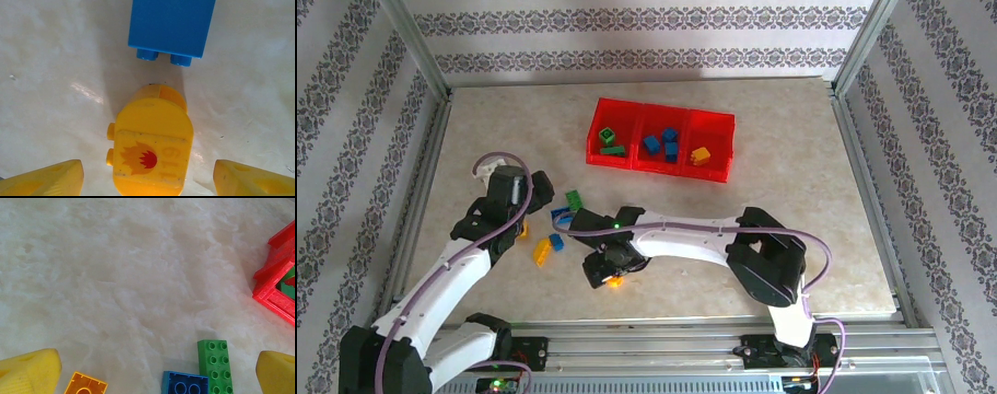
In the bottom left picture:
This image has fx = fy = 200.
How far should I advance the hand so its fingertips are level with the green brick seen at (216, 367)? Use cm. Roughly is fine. ~10 cm
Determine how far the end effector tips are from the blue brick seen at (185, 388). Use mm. ~140 mm
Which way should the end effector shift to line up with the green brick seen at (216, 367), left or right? Right
